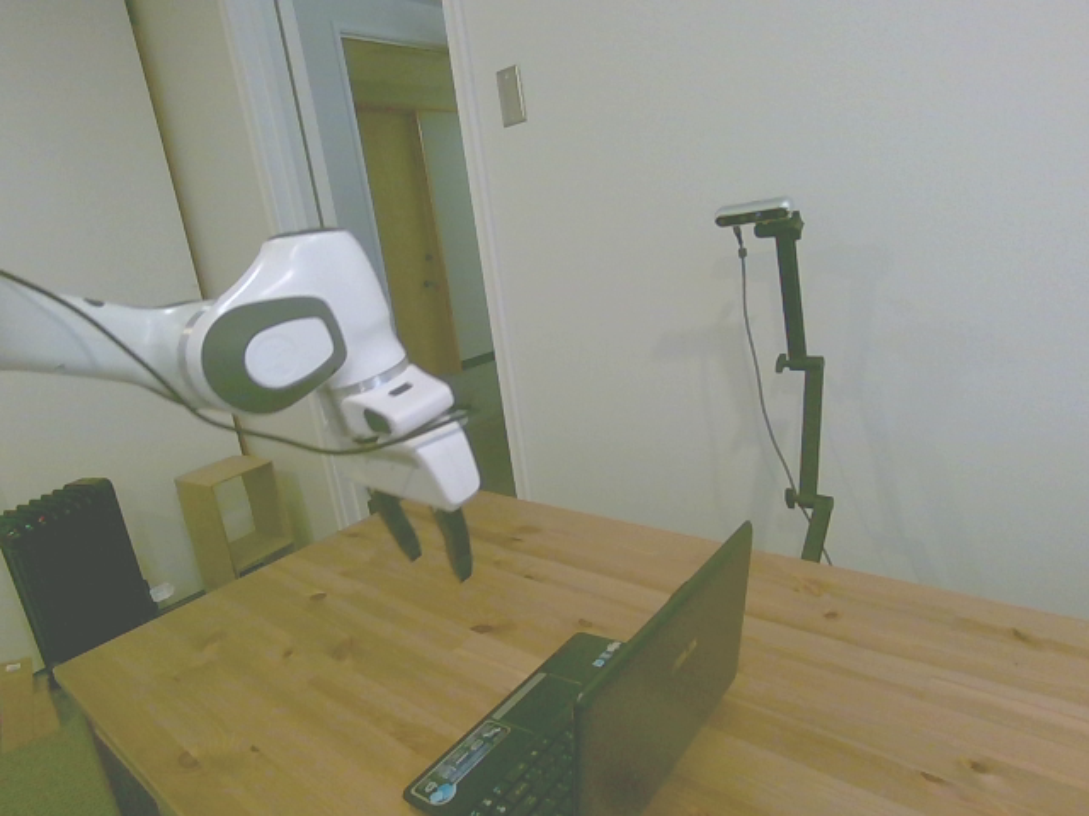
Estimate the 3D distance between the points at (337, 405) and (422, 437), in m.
0.088
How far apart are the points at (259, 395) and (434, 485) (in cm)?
16.3
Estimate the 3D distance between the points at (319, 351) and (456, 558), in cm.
24.0
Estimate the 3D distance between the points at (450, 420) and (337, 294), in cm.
13.9
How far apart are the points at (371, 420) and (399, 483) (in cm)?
8.3
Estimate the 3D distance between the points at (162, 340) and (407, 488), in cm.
23.8
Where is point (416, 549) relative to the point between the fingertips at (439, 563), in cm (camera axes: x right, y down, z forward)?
-3.0, -0.9, 2.6
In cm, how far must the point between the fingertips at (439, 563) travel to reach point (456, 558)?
5.9
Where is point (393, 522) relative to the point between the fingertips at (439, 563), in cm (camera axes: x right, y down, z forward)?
-4.9, -4.1, 0.5
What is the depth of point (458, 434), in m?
0.578
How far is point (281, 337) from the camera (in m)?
0.502
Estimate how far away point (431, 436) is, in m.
0.564
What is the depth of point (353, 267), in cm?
55.7
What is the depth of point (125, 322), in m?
0.537
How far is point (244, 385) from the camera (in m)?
0.493
